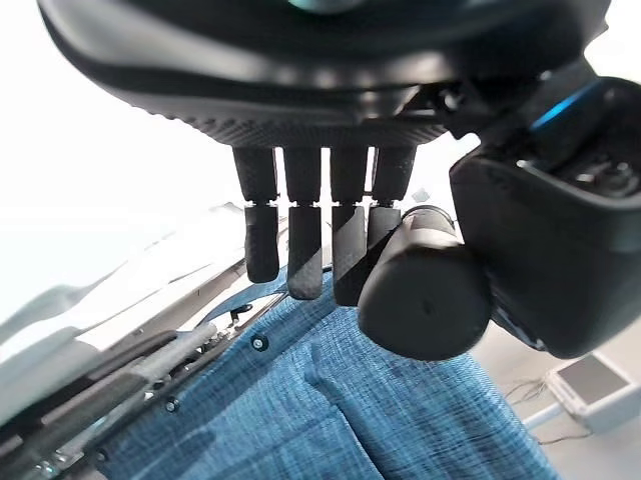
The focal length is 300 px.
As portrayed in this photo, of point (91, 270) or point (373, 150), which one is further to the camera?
point (91, 270)

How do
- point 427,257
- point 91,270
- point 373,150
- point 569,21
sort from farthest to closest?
point 91,270 → point 373,150 → point 427,257 → point 569,21

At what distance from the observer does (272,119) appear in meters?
0.066

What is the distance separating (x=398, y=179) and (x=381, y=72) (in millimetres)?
67

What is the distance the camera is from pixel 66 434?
0.474ft

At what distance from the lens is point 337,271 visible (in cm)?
12.0

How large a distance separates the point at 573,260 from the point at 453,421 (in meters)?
0.191

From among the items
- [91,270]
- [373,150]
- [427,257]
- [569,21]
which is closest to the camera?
[569,21]

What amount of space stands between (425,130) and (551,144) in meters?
0.031

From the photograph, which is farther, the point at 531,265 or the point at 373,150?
the point at 373,150

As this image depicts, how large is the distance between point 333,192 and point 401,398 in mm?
168

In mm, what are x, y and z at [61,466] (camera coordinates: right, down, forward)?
(-188, 148, 204)

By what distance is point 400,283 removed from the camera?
0.071 m

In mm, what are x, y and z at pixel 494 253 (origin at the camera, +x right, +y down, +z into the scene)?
(34, 0, 64)

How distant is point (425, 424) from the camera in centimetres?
20.7

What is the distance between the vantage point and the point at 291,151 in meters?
0.105

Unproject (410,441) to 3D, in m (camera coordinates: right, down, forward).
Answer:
(0.052, 0.131, 0.210)

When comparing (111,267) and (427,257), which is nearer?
(427,257)

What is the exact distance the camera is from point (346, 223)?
11.7 centimetres

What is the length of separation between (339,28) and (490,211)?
43 mm

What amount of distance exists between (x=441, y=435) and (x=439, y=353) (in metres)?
0.168

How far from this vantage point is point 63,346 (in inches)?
6.14

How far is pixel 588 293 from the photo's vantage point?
0.053 m
